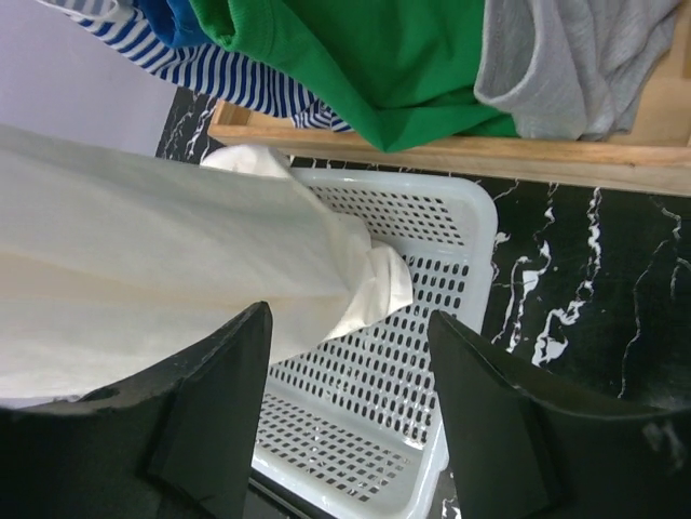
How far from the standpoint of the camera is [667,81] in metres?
0.342

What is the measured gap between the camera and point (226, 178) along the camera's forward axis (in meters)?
0.298

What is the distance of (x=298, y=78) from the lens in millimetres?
253

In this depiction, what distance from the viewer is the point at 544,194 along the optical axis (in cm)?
38.3

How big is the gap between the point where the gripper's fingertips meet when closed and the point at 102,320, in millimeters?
142

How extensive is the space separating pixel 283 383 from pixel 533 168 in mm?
343

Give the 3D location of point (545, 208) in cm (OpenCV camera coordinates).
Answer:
(17.7, -5.0, 38.0)

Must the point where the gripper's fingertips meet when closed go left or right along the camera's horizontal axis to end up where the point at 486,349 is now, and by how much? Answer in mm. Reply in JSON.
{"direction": "right", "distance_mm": 35}

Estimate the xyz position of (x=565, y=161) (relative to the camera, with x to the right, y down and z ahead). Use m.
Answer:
(0.172, -0.082, 0.335)

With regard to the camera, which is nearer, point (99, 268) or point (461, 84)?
point (99, 268)

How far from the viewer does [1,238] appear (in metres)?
0.186

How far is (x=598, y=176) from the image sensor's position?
341mm

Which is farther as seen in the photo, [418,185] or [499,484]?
[418,185]

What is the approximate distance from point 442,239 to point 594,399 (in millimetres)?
335

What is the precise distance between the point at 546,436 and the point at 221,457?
7.3 centimetres

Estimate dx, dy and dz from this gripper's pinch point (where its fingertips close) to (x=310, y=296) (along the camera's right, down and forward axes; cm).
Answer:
(-2.7, 0.5, 16.6)

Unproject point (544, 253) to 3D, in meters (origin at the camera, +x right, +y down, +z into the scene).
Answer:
(0.172, -0.009, 0.372)

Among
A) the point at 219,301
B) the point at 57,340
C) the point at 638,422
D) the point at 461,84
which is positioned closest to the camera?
the point at 638,422

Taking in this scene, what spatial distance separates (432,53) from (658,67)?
187 millimetres

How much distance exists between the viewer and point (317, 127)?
1.584ft

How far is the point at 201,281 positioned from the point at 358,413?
239 mm

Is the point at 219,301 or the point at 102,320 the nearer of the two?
the point at 102,320

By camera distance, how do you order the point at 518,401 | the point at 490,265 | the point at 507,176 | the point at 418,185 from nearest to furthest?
the point at 518,401 → the point at 490,265 → the point at 418,185 → the point at 507,176

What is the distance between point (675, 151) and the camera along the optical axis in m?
0.288

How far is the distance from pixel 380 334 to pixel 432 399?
0.084m

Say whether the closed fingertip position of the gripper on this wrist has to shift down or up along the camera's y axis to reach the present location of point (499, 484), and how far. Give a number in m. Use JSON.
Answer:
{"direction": "down", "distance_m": 0.023}

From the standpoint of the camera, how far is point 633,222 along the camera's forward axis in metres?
0.341
